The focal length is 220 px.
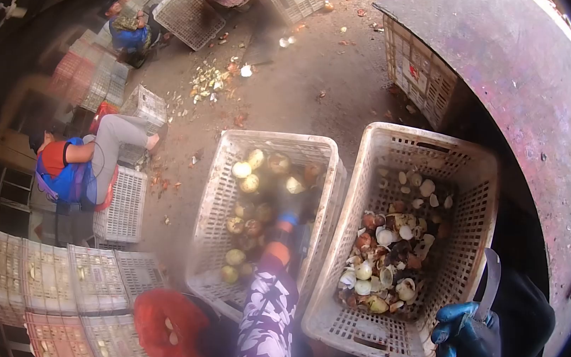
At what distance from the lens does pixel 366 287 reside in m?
0.579

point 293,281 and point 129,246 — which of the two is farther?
point 129,246

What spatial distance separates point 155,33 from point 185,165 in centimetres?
160.9

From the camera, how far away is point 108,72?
6.013 ft

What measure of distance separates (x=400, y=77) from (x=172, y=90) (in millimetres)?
1533

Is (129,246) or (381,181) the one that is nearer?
(381,181)

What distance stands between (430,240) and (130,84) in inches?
123.31

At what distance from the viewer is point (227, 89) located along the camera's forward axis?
44.04 inches

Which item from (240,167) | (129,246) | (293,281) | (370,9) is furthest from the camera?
(129,246)

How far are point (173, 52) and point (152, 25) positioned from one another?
0.422m

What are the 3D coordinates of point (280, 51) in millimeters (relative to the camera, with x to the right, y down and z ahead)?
(-19, -657, 998)

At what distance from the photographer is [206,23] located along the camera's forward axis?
1.245 metres

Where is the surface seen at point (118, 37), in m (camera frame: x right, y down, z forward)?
(-1.602, -1.378, 1.307)

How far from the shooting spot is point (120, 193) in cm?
107.8

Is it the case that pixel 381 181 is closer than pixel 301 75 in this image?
Yes

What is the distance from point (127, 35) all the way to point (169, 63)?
0.591 meters

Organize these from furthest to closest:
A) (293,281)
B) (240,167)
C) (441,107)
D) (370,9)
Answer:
(370,9), (240,167), (441,107), (293,281)

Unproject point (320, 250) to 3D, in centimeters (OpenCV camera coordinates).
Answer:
(9.3, 18.7, 54.4)

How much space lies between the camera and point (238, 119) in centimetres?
103.3

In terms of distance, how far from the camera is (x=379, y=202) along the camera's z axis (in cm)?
66.4

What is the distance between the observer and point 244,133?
1.968 feet

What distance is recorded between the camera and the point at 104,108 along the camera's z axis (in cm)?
134.6

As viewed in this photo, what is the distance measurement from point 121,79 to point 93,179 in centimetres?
211.5
